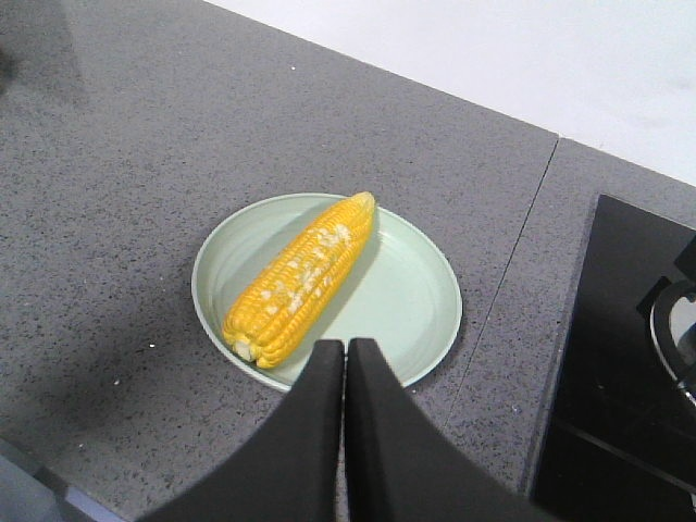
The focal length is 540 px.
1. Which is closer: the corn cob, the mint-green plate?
the corn cob
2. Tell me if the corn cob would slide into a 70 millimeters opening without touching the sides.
yes
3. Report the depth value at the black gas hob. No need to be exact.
356 millimeters
